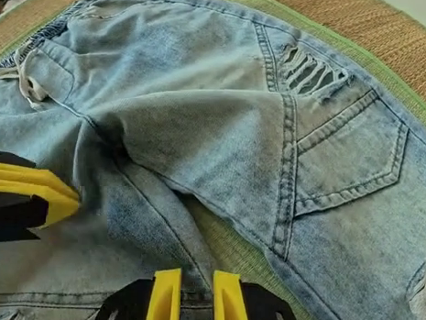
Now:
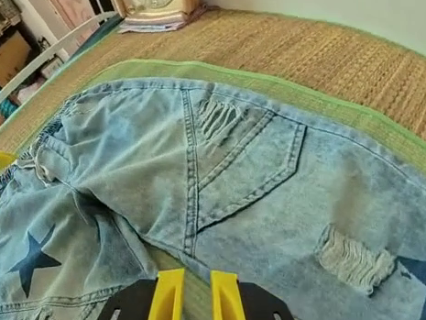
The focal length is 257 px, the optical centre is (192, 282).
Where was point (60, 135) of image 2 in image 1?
[62, 40]
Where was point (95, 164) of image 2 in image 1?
[118, 84]
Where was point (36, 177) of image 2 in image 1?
[18, 93]
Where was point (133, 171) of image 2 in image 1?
[194, 112]
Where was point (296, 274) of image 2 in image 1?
[391, 315]
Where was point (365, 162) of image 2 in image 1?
out of view
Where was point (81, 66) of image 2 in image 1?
out of view
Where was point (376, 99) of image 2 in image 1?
out of view
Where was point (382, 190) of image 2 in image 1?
out of view
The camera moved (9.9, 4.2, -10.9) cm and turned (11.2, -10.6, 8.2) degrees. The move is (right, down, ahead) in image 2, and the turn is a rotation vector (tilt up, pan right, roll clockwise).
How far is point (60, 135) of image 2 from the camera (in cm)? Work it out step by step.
Match in image 1: (62, 40)
Lens distortion: too large to triangulate
Depth by eye ≈ 44.9 cm
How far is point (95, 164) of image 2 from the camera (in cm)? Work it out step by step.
Match in image 1: (118, 84)
Lens distortion: too large to triangulate
Depth by eye ≈ 38.0 cm
